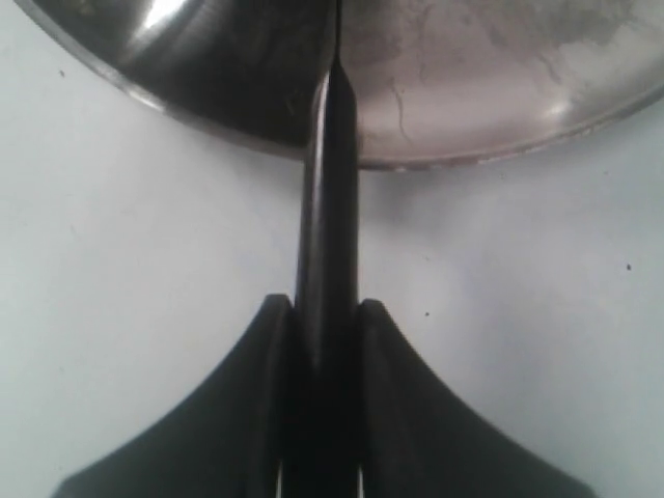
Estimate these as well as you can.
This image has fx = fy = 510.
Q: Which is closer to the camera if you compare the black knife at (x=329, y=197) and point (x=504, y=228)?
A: The black knife at (x=329, y=197).
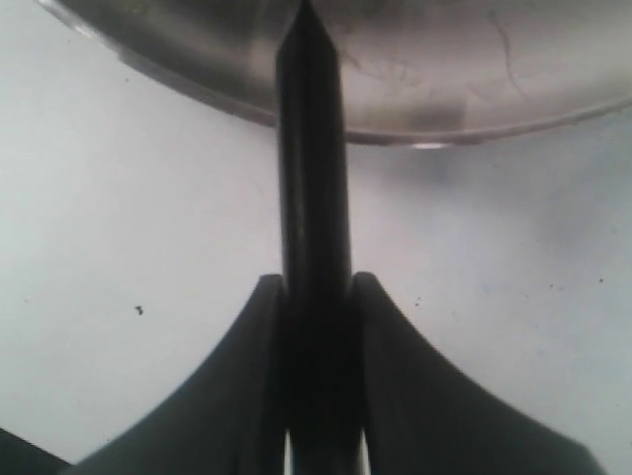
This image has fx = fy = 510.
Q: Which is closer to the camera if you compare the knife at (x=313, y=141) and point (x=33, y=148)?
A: The knife at (x=313, y=141).
